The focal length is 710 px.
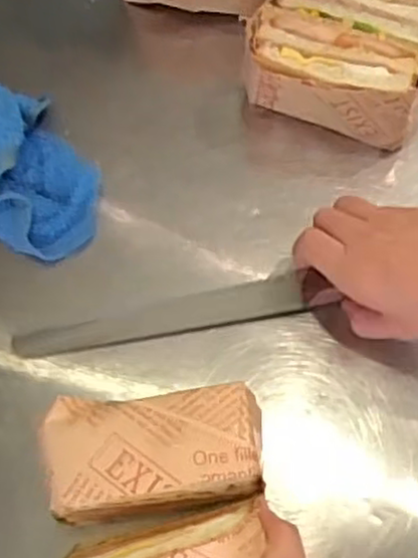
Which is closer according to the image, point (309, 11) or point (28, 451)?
point (28, 451)

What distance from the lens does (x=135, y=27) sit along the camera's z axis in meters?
0.63

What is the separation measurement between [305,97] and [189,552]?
1.059 feet

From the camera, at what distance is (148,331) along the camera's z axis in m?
0.49

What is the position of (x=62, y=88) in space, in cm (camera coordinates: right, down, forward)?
(-11.7, -15.0, 59.9)

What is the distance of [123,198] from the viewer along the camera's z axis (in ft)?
1.78

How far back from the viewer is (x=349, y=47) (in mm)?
509

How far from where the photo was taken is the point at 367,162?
1.783 feet

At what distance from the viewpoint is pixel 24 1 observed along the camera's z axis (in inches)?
25.41

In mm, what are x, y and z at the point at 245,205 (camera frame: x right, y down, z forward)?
(27, -53, 531)

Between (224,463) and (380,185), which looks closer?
(224,463)

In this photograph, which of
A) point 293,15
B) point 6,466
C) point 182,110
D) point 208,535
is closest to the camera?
point 208,535

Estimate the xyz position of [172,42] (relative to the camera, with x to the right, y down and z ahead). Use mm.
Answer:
(-29, -193, 619)

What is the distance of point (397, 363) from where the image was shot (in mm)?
474

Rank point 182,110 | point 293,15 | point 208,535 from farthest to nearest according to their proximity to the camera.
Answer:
point 182,110 → point 293,15 → point 208,535

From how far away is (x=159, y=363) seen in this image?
0.49m

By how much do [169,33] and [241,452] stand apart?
1.256ft

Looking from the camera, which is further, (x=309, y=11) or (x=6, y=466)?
(x=309, y=11)

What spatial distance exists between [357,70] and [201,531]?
322 mm

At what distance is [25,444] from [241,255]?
0.657ft

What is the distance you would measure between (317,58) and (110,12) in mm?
214

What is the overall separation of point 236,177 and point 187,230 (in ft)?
0.18

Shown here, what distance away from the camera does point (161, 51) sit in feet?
2.03
